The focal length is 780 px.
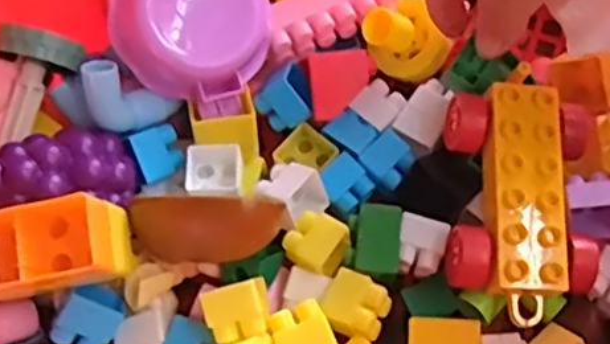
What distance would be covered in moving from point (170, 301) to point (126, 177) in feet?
0.190

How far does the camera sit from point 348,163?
14.88 inches

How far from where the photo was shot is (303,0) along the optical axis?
0.396 meters

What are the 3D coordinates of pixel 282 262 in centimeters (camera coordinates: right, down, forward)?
(-1.0, 4.1, 35.8)

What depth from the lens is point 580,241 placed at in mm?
340

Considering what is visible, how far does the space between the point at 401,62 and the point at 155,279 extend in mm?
167

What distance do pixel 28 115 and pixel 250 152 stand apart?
9.9 centimetres

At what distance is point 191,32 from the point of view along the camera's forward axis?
350 mm

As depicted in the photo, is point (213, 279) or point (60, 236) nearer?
point (60, 236)

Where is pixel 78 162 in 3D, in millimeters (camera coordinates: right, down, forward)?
(-96, -4, 343)

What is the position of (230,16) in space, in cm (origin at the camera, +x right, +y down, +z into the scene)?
(-3.3, -7.0, 35.7)

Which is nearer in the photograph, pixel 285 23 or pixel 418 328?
pixel 418 328

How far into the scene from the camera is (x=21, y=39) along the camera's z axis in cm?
34.9

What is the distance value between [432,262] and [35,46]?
199 mm

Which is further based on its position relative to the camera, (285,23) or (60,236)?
(285,23)

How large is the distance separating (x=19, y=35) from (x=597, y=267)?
0.272m

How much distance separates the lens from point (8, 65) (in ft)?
1.188

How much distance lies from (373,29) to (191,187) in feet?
0.396

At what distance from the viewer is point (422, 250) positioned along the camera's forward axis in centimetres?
35.4

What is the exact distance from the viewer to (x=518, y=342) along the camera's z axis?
0.342m

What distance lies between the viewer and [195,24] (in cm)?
35.1
